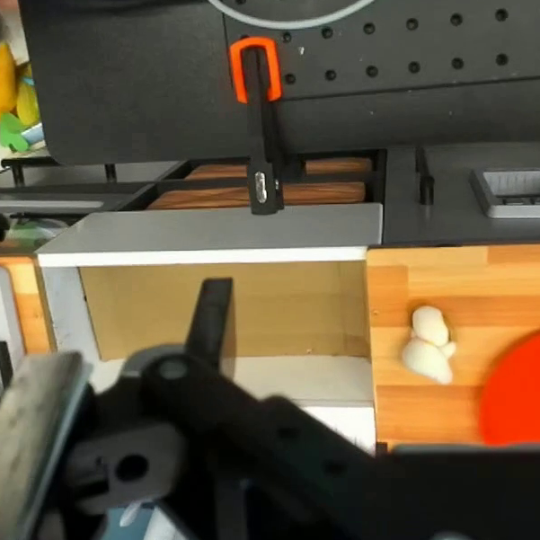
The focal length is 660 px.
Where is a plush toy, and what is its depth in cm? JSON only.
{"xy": [429, 346], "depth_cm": 59.8}
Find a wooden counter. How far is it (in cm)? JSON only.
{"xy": [493, 288], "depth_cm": 58.7}
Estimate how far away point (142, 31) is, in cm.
44.4
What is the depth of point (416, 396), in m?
0.633
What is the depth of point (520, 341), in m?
0.600
